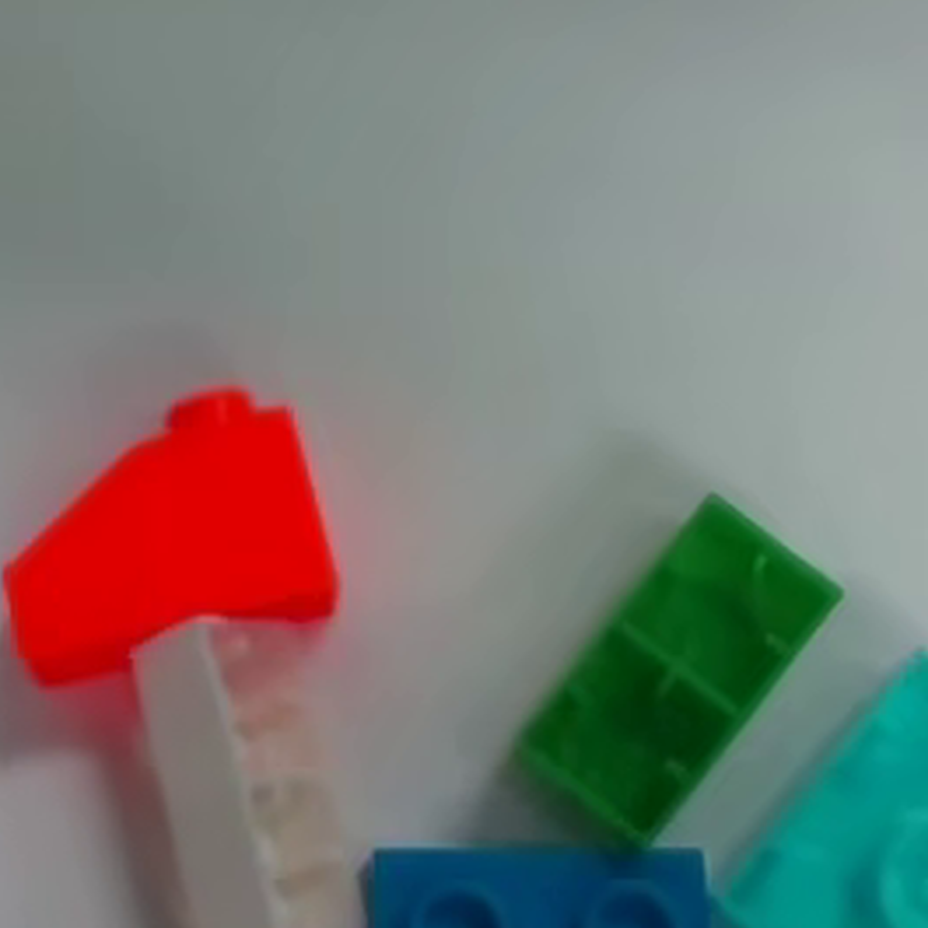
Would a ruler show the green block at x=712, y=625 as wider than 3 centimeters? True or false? false
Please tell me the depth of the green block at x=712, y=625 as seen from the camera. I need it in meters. approximately 0.205 meters
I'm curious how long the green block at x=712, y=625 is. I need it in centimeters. approximately 3.2 centimeters
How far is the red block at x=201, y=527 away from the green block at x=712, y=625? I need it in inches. approximately 2.0 inches
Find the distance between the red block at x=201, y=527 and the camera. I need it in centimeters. approximately 20.4 centimeters
